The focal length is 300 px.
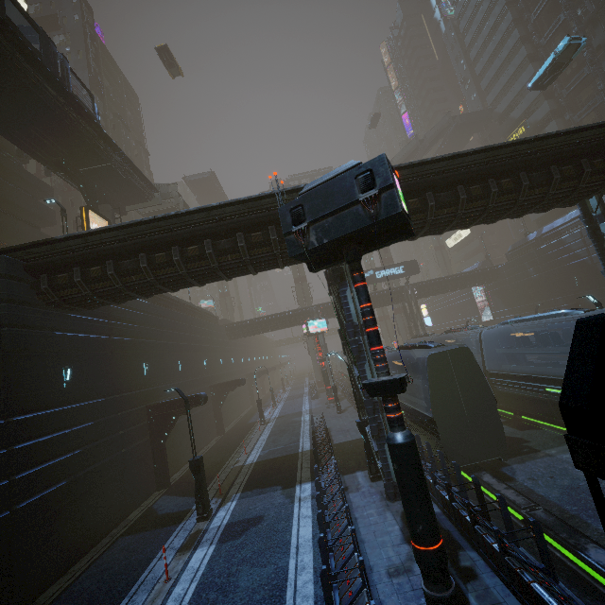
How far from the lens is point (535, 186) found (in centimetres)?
1281

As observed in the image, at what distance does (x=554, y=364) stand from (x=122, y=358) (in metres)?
24.5

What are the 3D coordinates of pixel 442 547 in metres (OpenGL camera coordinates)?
(2.55, -4.46, -5.50)

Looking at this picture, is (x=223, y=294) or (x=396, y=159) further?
(x=223, y=294)

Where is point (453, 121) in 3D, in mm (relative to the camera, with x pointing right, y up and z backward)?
(26059, 31287, -52281)

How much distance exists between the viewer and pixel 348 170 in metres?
6.43

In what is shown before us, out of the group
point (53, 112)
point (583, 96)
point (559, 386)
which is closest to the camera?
point (559, 386)

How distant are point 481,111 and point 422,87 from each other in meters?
30.1

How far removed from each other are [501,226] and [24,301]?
251ft

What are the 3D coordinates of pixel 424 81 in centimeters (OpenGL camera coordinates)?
(2914, 5254, -7200)

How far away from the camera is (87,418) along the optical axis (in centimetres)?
1371

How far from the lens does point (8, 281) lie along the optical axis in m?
11.3

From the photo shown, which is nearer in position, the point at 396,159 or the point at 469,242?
the point at 396,159

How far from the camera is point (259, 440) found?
969 inches

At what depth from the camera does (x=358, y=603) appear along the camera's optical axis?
6.31 m

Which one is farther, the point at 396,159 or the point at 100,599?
the point at 396,159

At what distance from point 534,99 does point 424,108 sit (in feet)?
117

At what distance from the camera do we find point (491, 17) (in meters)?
46.2

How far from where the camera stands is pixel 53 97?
58.2ft

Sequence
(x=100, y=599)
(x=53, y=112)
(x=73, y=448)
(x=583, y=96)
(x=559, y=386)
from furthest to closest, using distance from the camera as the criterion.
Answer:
(x=583, y=96) > (x=53, y=112) > (x=559, y=386) > (x=73, y=448) > (x=100, y=599)

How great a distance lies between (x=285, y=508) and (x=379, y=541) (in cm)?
460

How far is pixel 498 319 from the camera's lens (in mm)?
44906

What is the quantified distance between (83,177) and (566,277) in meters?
46.9
